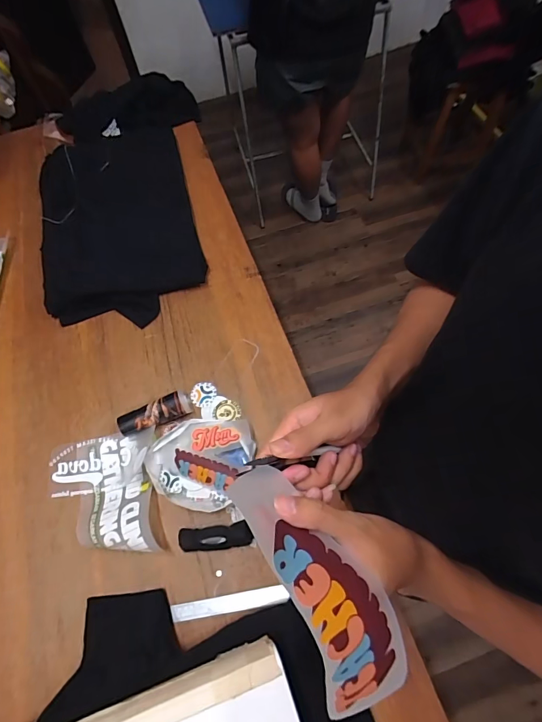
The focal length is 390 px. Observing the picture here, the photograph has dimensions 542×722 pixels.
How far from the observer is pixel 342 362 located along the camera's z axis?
169.0 cm

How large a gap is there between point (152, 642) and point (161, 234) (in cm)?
83.9

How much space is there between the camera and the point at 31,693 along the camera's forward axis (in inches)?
24.81

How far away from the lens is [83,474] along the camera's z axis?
0.77 m

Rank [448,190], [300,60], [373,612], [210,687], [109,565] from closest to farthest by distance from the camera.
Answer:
[373,612] → [210,687] → [109,565] → [300,60] → [448,190]

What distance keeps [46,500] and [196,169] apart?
90.2 centimetres

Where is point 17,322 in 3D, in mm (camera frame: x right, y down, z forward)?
(-592, -91, 899)

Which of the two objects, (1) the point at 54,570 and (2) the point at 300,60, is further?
(2) the point at 300,60

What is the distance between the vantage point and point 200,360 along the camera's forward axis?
852 mm

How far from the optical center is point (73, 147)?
1054mm

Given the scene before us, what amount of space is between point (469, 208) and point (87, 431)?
0.78 metres

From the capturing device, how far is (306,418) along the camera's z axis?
12.46 inches

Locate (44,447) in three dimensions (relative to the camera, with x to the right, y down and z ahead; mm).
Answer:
(-463, 177, 787)

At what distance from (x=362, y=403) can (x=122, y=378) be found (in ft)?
2.14

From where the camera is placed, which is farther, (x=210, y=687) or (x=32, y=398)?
(x=32, y=398)

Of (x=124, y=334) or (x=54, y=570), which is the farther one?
(x=124, y=334)

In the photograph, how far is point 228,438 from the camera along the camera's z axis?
28.77 inches

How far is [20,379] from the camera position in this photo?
841mm

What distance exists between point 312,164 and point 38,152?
1.09 metres

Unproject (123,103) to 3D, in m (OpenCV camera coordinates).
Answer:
(-0.414, -0.724, 1.084)

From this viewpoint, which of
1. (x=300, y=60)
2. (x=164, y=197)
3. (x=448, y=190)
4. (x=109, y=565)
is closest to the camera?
(x=109, y=565)

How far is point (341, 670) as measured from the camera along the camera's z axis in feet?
0.75

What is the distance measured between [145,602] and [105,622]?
0.240 feet
